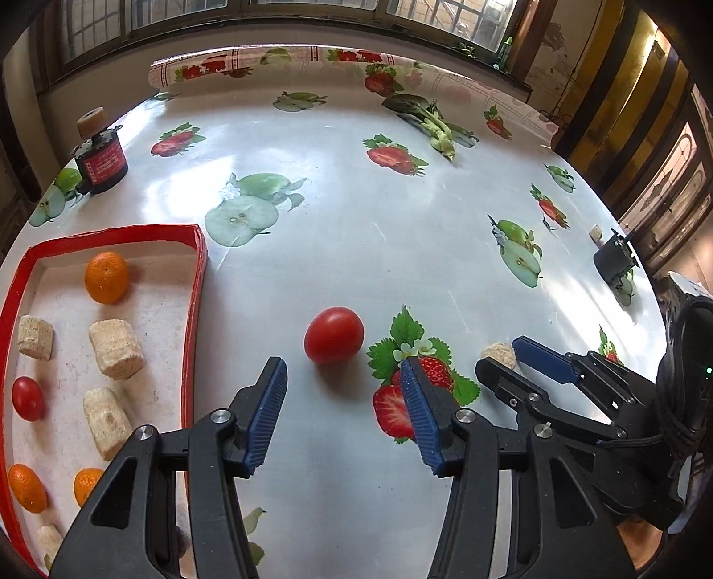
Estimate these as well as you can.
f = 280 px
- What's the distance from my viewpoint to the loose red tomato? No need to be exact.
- 6 inches
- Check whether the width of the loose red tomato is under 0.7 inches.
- No
